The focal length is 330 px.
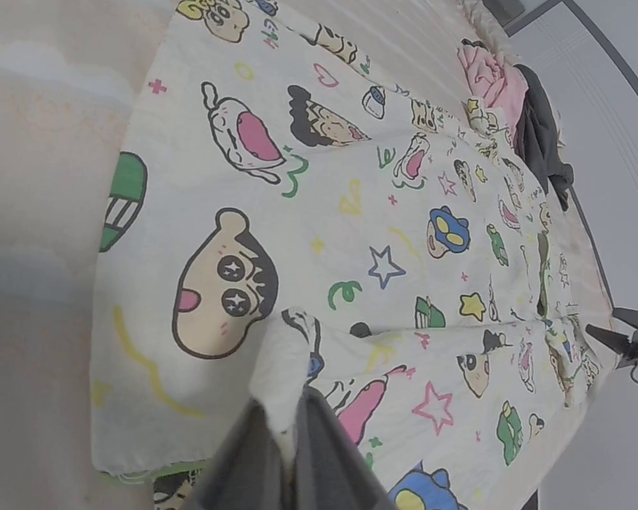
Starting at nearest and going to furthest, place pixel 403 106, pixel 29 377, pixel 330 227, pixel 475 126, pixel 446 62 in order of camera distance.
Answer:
1. pixel 29 377
2. pixel 330 227
3. pixel 403 106
4. pixel 475 126
5. pixel 446 62

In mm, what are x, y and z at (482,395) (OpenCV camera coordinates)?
(94, 81, 177)

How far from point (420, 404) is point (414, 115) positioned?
23.9 centimetres

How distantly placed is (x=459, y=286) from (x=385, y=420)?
13.0 centimetres

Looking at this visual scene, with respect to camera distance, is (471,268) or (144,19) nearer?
(144,19)

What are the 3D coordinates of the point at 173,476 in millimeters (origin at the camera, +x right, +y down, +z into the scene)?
(-41, 66, 84)

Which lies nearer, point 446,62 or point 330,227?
point 330,227

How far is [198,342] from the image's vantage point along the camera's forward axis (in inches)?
3.90

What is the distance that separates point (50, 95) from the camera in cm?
8.9

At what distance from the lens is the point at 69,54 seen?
9.6 centimetres

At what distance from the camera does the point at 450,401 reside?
0.153 meters

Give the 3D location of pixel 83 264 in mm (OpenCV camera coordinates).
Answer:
(-71, 4, 87)

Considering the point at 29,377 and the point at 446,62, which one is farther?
the point at 446,62

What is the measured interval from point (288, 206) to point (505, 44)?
1239 mm

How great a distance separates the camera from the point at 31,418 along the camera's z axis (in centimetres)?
6.5

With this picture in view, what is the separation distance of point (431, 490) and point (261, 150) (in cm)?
17.3

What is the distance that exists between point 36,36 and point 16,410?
0.443 ft

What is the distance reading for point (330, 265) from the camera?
0.151m

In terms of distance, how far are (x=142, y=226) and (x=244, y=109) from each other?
80 millimetres

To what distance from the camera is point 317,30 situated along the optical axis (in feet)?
0.686

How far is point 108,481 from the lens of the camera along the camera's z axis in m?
0.073

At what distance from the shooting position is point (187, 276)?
0.105 metres

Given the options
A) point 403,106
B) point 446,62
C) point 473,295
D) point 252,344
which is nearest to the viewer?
point 252,344
